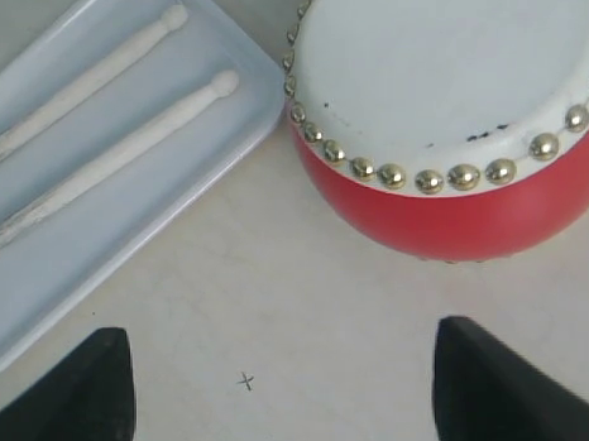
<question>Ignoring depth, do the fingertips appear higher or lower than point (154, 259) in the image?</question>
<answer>lower</answer>
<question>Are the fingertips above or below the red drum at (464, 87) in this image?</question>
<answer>below</answer>
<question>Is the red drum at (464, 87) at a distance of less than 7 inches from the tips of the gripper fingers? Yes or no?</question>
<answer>yes</answer>
